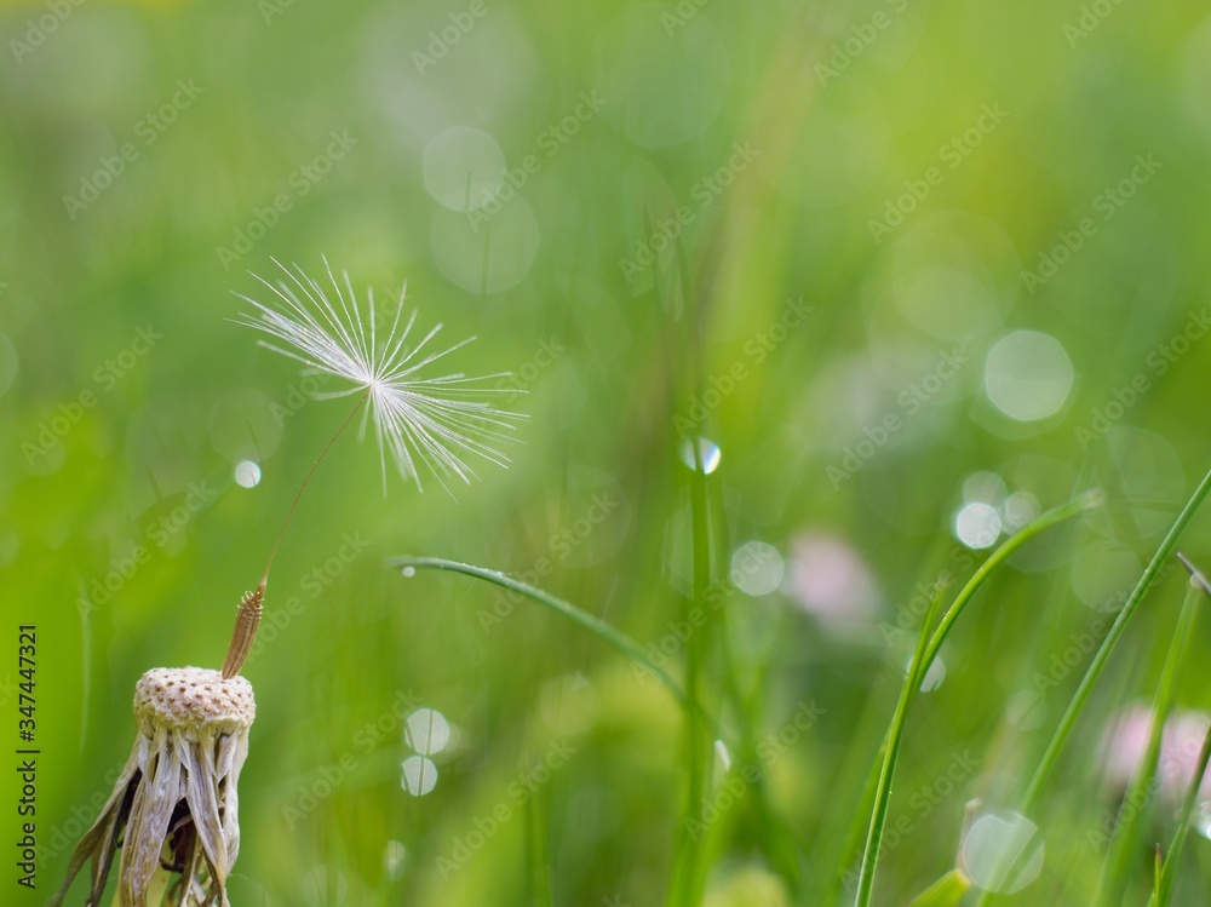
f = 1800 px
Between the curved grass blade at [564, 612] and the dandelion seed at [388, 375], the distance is 1.2cm.
